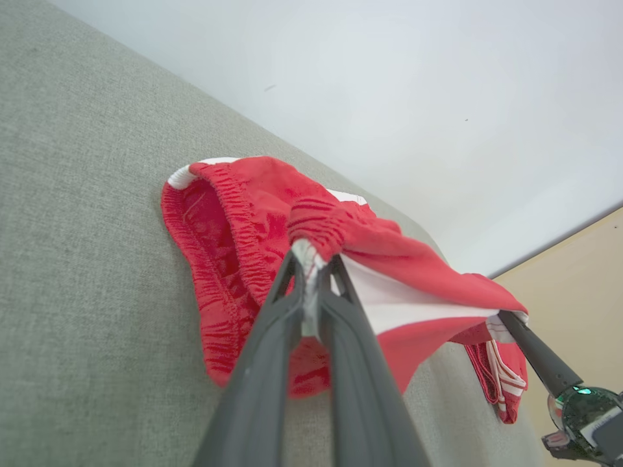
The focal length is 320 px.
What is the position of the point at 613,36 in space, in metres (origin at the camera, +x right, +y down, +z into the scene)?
(0.593, -0.386, 0.588)

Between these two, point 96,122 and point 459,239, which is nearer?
point 96,122

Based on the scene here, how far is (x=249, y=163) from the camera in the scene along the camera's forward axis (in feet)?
0.618

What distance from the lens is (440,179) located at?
0.787 metres

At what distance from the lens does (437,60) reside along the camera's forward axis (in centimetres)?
53.3

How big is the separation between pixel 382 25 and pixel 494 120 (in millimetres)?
365

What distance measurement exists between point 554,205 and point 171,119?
1.217m

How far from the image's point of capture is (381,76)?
53.1 centimetres

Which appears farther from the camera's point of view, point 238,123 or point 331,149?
point 331,149

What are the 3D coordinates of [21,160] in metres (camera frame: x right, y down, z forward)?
(-0.136, -0.034, 0.139)

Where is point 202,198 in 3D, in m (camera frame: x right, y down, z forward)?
(-0.065, -0.021, 0.187)

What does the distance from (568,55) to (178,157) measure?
0.762 meters

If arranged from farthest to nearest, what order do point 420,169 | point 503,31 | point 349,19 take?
1. point 420,169
2. point 503,31
3. point 349,19

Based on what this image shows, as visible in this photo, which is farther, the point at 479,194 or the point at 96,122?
the point at 479,194

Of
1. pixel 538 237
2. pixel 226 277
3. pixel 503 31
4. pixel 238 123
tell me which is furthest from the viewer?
pixel 538 237

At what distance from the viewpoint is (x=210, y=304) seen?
0.529 ft

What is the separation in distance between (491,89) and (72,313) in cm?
73.2

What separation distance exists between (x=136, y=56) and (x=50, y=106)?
0.442 feet

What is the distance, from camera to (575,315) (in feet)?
3.561

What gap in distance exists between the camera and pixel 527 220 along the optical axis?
1.079 meters

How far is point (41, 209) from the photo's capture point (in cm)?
13.4

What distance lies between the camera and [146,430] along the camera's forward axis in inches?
4.84

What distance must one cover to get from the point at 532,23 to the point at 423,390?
0.622 meters
